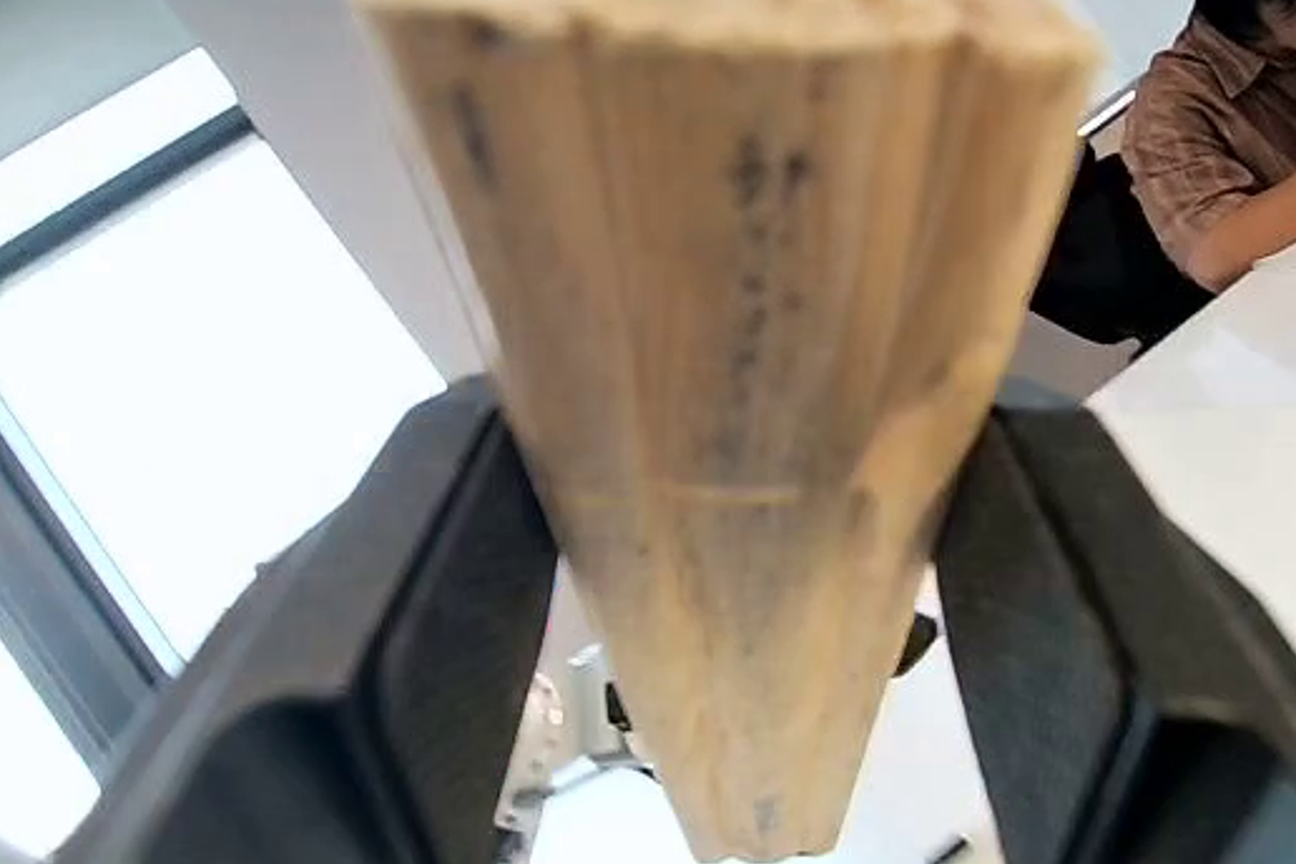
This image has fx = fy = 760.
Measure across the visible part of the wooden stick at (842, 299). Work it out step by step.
Actual span ≈ 5.1 cm
Edges: (512, 428), (1055, 216)
Span in pixels = √((1055 − 512)² + (428 − 216)²) = 583 px
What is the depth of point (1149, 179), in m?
1.04
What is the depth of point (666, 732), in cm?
10.9
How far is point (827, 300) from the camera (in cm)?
6.3
